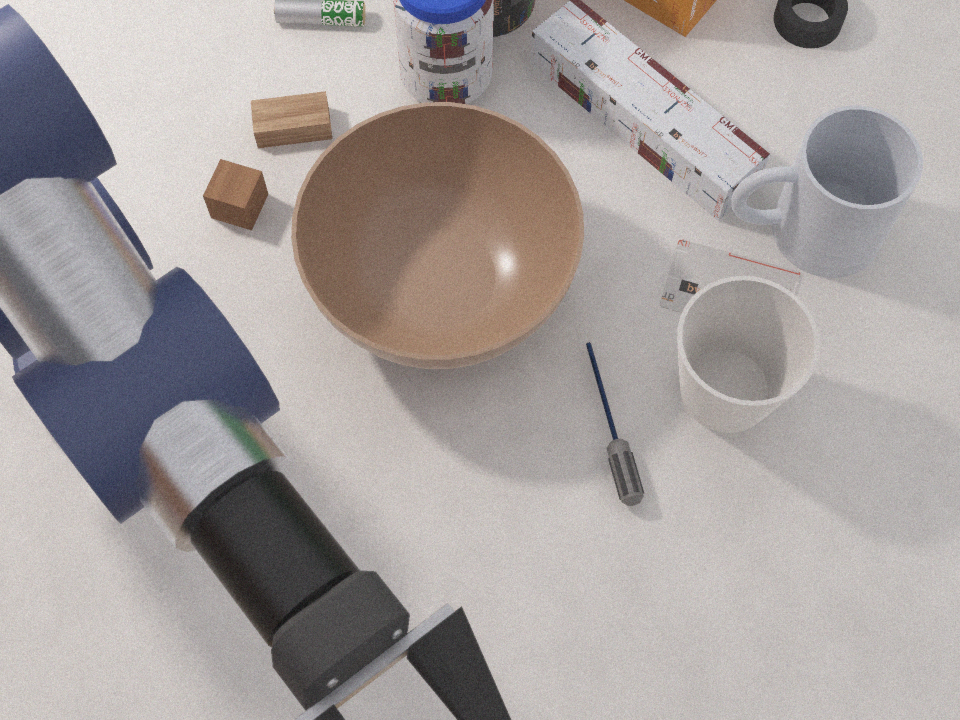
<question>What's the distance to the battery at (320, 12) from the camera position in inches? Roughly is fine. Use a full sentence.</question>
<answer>Measured from the camera, the battery at (320, 12) is 39 in away.</answer>
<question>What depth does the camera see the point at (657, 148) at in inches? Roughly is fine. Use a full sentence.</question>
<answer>Along the camera's viewing axis, the point at (657, 148) is 37 in out.</answer>
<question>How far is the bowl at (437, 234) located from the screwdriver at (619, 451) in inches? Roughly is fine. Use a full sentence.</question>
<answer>A straight line from the bowl at (437, 234) to the screwdriver at (619, 451) would be 8 in long.</answer>
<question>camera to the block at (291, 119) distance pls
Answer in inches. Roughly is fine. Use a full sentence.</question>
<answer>Measured from the camera, the block at (291, 119) is 37 in away.</answer>
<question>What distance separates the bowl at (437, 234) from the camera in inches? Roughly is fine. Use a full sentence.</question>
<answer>The range from the camera to the bowl at (437, 234) is 36 in.</answer>
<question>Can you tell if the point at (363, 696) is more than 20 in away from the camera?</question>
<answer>yes</answer>
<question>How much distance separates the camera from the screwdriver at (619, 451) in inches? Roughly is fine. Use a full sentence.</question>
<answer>The photo places the screwdriver at (619, 451) at a depth of 34 in.</answer>
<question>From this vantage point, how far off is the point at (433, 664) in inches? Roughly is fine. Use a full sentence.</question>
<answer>The distance from the camera to the point at (433, 664) is 23 in.</answer>
